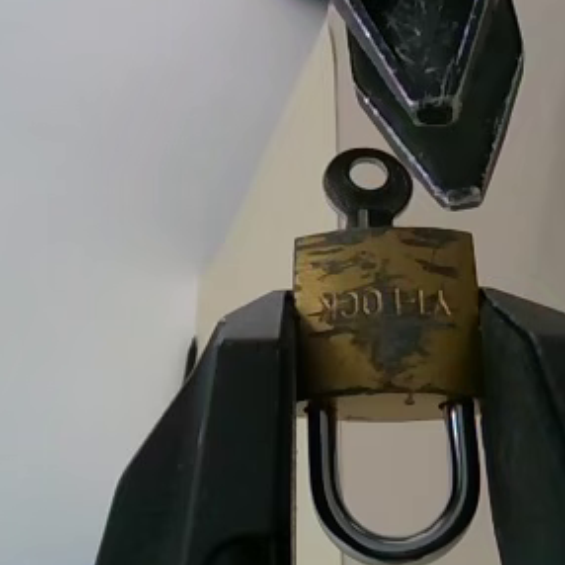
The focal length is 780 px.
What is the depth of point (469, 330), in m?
0.095
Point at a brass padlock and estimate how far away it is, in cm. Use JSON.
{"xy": [384, 295], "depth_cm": 9.5}
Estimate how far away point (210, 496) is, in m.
0.063
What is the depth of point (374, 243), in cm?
9.8
